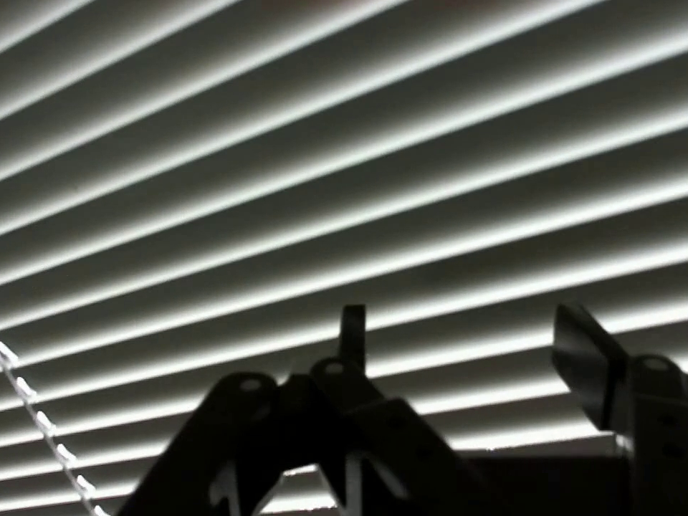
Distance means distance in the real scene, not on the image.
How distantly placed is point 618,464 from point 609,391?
0.04 metres

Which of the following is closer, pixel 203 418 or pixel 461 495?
pixel 461 495

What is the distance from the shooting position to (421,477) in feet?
0.26

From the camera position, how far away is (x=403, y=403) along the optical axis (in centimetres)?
10.1

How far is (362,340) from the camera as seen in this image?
0.14m

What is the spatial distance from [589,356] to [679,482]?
64 millimetres

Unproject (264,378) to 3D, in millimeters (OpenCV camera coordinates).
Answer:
(-18, 27, 118)

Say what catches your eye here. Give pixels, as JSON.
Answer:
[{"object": "blinds", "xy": [265, 179]}, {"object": "cord", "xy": [8, 369]}]

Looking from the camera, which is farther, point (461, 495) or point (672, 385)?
point (672, 385)

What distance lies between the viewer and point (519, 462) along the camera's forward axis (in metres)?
0.09

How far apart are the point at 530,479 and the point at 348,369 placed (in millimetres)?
47

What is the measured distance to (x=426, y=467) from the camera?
83 millimetres

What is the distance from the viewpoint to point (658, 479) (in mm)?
76

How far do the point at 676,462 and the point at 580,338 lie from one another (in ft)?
0.21

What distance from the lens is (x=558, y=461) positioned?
92 millimetres

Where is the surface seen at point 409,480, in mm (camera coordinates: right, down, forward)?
(10, 34, 80)

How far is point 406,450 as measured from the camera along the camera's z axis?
8.8 centimetres
